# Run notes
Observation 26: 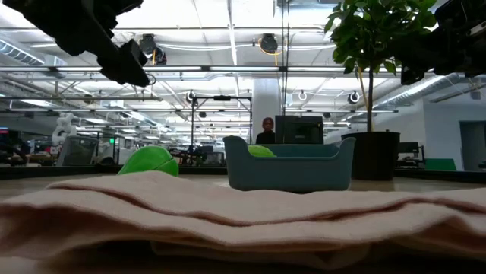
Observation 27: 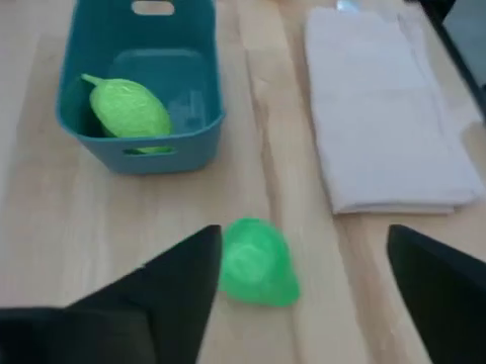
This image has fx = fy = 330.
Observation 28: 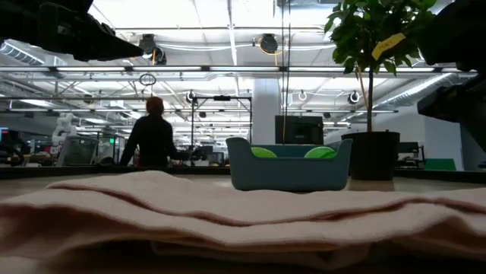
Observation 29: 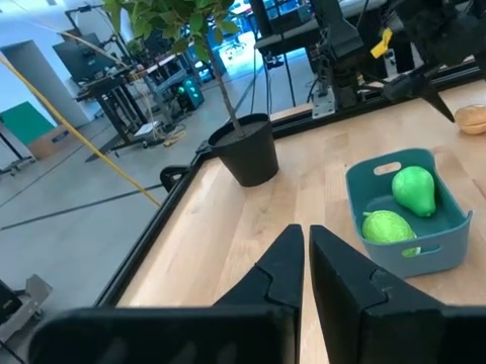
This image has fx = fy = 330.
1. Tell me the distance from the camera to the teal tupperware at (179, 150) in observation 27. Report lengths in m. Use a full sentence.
Relative to the camera, the teal tupperware at (179, 150) in observation 27 sits at a depth of 0.219 m.
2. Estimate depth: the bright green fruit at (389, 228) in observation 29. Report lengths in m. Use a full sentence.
In camera coordinates, the bright green fruit at (389, 228) in observation 29 has a depth of 0.309 m.
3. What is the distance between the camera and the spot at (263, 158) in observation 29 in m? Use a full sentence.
The picture puts the spot at (263, 158) in observation 29 at a depth of 0.577 m.
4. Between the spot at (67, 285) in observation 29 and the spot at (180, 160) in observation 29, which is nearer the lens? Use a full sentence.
Between the spot at (180, 160) in observation 29 and the spot at (67, 285) in observation 29, the one closer to the camera is the spot at (67, 285) in observation 29.
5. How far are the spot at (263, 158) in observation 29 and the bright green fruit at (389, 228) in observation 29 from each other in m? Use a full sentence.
A straight line from the spot at (263, 158) in observation 29 to the bright green fruit at (389, 228) in observation 29 would be 0.301 m long.
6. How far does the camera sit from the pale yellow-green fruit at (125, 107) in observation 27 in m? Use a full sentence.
The picture puts the pale yellow-green fruit at (125, 107) in observation 27 at a depth of 0.226 m.
